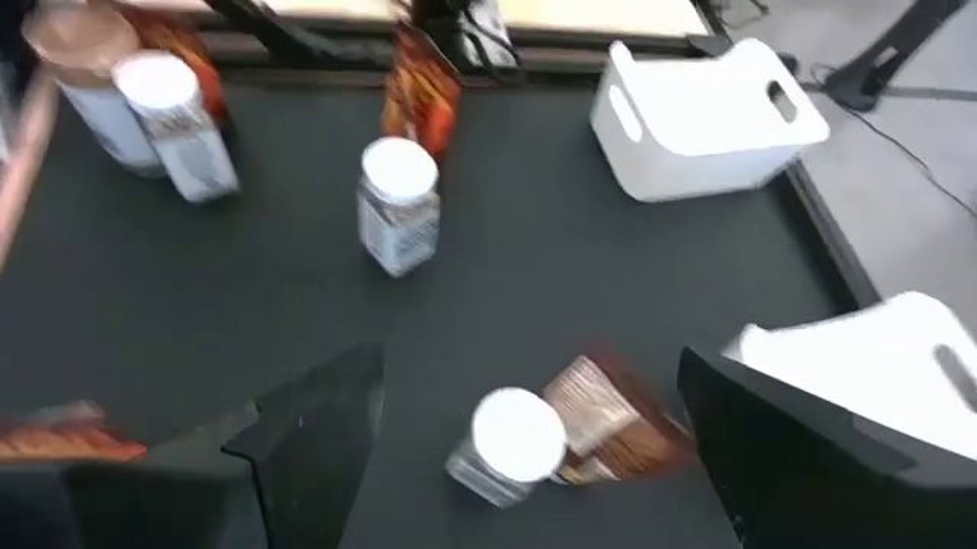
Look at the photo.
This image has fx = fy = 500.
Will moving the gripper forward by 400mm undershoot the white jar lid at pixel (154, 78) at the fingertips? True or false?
False.
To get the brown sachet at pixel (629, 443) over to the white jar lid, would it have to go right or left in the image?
left
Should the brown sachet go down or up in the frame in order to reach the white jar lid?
up
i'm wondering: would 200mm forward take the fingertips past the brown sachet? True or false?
True.
